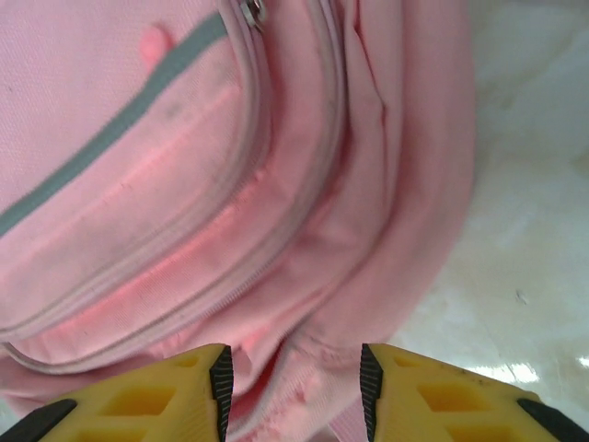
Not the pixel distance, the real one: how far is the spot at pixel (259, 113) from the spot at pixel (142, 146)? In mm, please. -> 52
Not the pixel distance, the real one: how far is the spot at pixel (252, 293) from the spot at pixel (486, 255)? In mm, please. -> 100
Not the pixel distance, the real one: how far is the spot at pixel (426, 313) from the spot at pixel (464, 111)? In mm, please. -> 88
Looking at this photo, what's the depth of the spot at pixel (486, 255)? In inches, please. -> 6.0
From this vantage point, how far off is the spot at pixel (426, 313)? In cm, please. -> 16.5
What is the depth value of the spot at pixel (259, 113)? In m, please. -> 0.130
